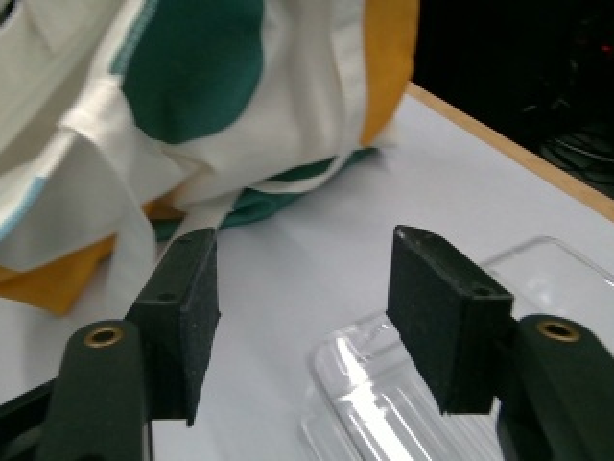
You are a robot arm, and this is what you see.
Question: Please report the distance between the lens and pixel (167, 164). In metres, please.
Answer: 0.236

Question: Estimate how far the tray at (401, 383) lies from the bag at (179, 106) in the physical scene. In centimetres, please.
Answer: 20.2

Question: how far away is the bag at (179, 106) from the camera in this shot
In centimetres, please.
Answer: 22.0

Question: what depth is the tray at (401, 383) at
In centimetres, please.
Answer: 25.0

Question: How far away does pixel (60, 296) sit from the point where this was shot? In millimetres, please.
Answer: 253

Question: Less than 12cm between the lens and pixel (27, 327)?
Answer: nope

